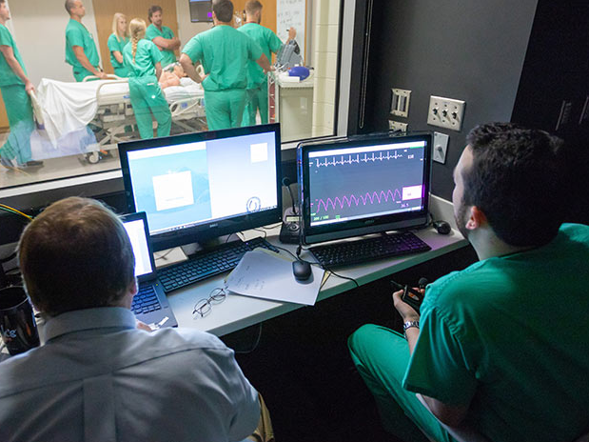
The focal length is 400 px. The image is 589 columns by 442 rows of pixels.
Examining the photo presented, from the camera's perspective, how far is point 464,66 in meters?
1.60

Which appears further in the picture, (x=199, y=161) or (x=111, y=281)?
(x=199, y=161)

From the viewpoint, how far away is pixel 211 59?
335cm

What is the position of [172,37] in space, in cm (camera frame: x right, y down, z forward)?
(-146, -220, 480)

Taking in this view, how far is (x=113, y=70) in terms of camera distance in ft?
14.9

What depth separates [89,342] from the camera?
615 millimetres

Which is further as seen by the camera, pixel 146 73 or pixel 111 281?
pixel 146 73

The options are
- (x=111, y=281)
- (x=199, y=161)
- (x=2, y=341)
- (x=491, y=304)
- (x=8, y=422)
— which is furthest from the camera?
(x=199, y=161)

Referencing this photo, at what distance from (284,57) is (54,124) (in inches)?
92.0

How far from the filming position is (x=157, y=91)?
12.4 ft

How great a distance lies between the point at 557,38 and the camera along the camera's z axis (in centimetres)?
146

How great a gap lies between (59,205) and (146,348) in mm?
294

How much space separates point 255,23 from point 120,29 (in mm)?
1826

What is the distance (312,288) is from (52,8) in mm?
5962

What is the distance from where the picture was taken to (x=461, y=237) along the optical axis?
1.67m

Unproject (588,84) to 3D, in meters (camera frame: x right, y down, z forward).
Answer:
(1.23, -0.57, 1.70)

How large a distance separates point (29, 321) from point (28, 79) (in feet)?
9.86

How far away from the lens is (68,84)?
3.69 metres

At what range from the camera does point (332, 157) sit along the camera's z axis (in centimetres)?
149

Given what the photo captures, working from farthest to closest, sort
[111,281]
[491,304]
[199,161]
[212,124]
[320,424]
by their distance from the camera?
[212,124]
[320,424]
[199,161]
[491,304]
[111,281]

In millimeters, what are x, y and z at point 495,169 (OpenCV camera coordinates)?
(458, -118, 924)

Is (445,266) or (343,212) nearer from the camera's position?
(343,212)

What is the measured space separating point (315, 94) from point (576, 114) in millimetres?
2128
